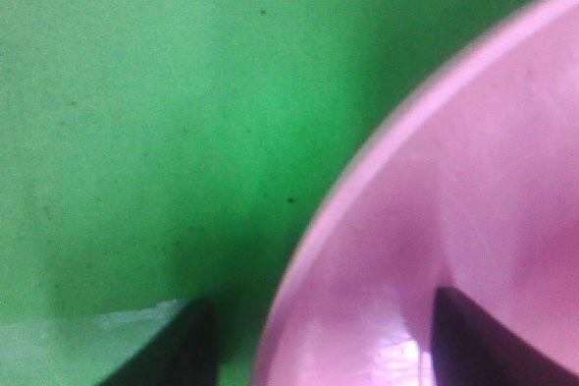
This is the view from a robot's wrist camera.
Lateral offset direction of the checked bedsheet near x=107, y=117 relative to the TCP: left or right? not in the image
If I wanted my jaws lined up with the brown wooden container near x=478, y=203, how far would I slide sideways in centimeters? no brown wooden container in this image
